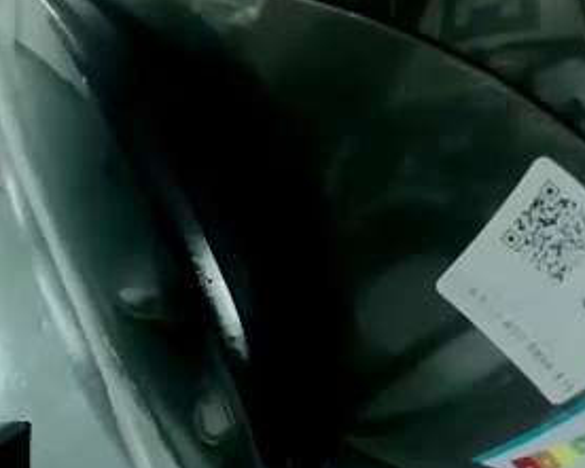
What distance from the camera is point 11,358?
48.0 centimetres

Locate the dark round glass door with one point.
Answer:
(123, 236)

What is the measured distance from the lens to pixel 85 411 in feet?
1.596

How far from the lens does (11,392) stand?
0.433 meters

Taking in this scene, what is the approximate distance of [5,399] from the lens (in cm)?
41.8

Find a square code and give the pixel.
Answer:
(558, 276)
